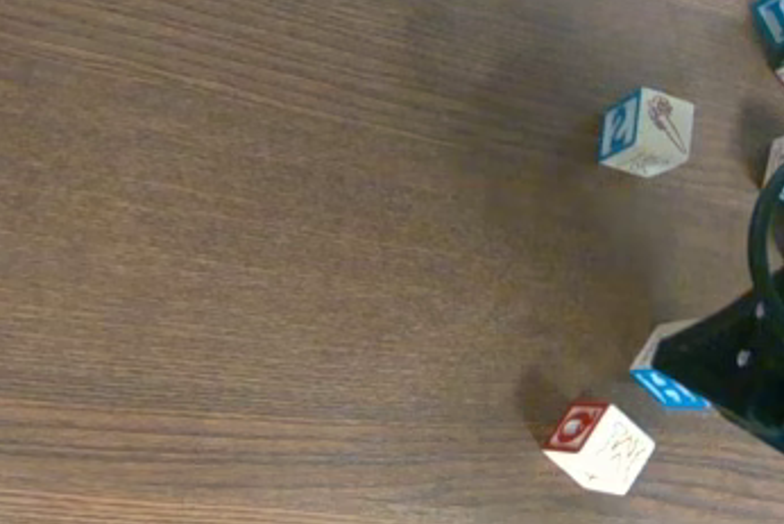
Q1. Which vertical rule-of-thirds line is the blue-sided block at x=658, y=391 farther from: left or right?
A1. Left

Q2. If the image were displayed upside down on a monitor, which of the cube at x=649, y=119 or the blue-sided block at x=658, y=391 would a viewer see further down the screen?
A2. The cube

